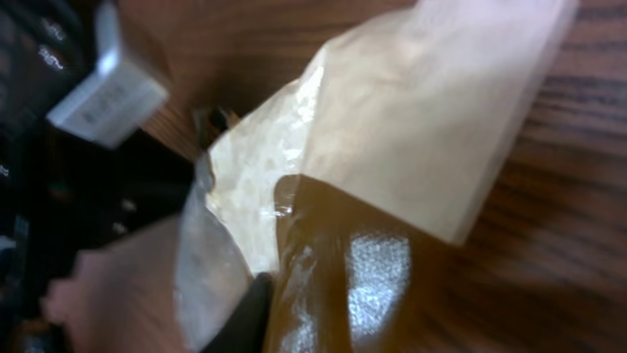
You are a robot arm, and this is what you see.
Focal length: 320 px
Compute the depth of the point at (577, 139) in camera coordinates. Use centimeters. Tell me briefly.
Close to 9.9 centimetres.
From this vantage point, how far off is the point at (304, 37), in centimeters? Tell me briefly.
Roughly 18.1 centimetres from the viewpoint.
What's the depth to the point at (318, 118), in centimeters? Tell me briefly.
Looks like 16.1 centimetres.
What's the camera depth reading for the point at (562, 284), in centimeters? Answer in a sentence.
That's 9.9 centimetres.
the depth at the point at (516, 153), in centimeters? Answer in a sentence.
I'd say 11.0 centimetres.
